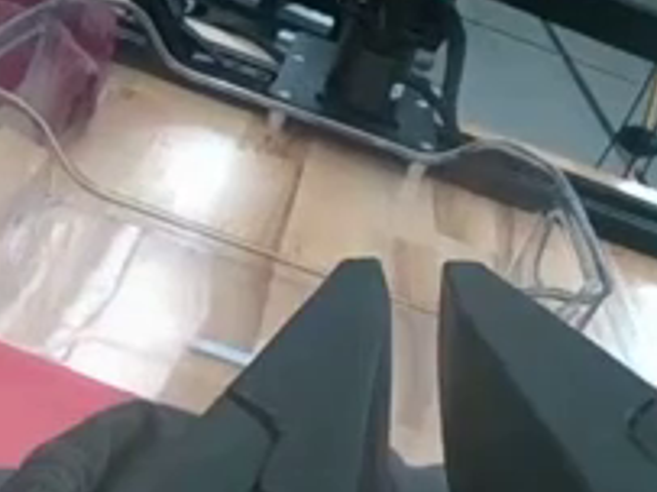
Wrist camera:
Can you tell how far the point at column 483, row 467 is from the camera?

About 9.2 centimeters

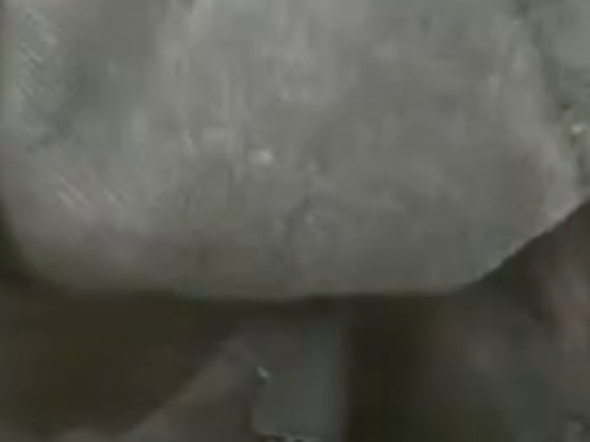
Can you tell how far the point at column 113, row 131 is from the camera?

About 8.4 centimeters

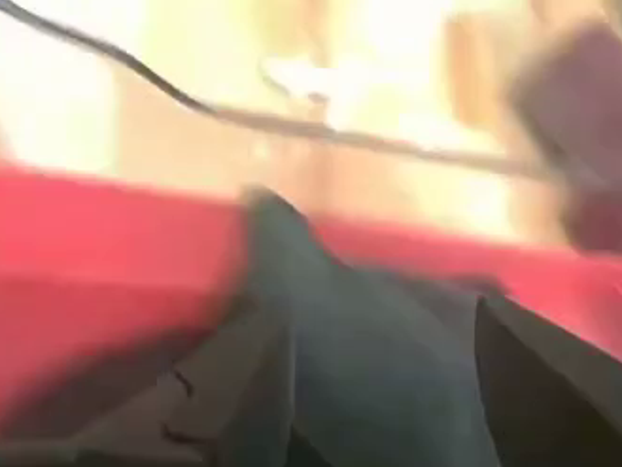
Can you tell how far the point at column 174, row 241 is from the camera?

About 22.0 centimeters

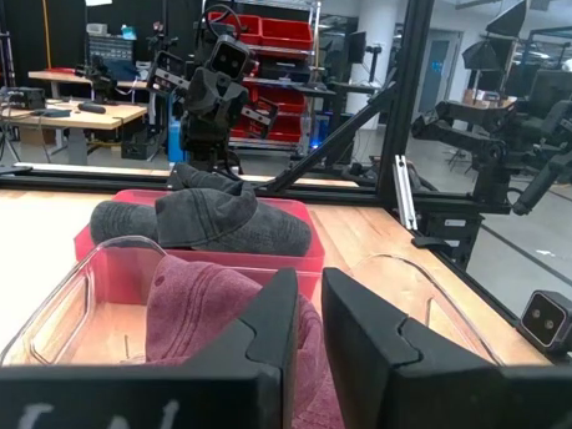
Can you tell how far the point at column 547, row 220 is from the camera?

About 366.1 centimeters

